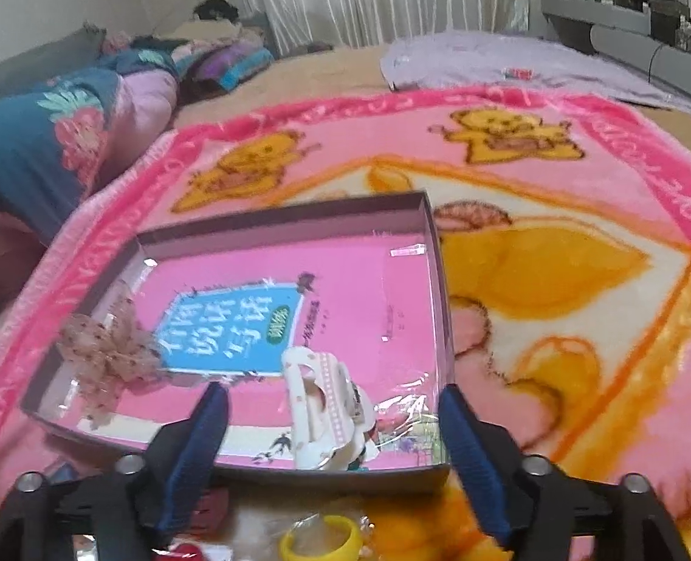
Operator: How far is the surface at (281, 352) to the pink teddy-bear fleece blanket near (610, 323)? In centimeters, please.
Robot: I'd say 23 cm.
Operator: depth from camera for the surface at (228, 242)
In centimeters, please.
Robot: I'd estimate 35 cm.
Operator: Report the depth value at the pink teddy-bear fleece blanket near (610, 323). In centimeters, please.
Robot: Somewhere near 21 cm.
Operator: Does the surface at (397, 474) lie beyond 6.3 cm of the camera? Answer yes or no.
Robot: Yes
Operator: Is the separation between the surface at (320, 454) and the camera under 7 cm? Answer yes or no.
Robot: No
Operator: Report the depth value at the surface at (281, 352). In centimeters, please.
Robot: The camera is 24 cm from the surface at (281, 352).
